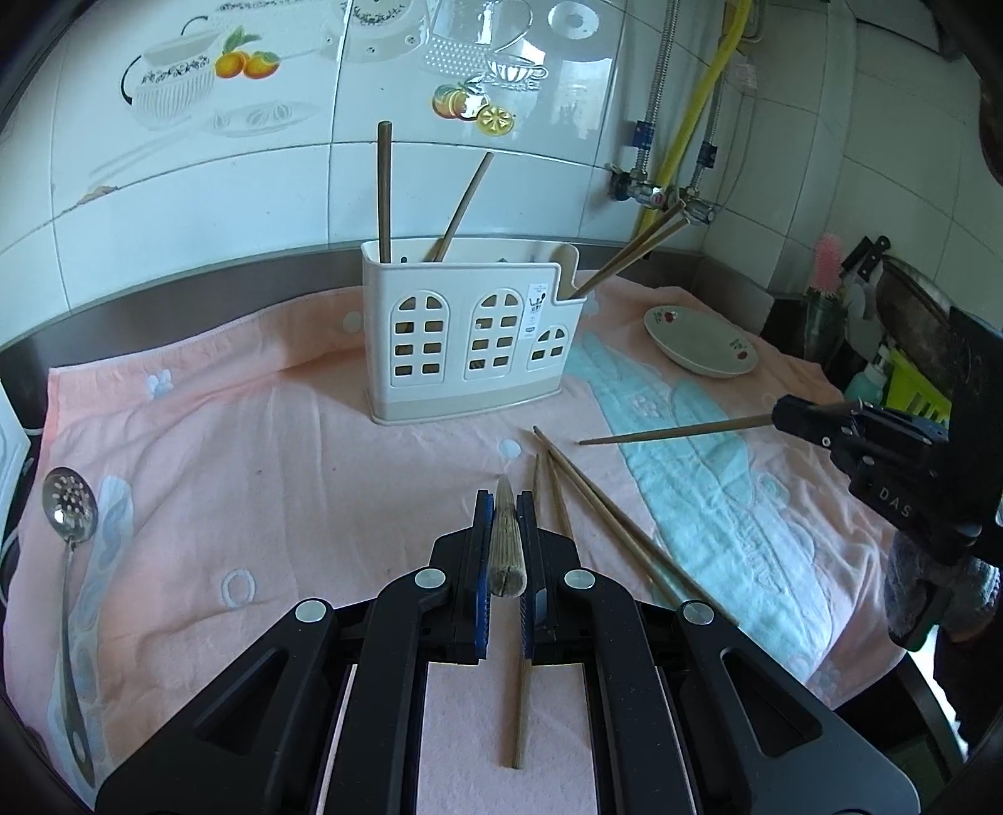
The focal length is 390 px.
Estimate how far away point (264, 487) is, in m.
0.243
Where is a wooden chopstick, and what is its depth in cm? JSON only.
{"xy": [384, 131], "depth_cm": 15.7}
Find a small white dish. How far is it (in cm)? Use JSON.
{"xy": [698, 340], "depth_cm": 54.1}
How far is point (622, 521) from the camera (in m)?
0.276
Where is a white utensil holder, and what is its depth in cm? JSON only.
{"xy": [475, 332], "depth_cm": 29.8}
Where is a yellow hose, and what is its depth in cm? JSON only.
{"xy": [663, 171], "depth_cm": 46.7}
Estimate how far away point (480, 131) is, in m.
0.344
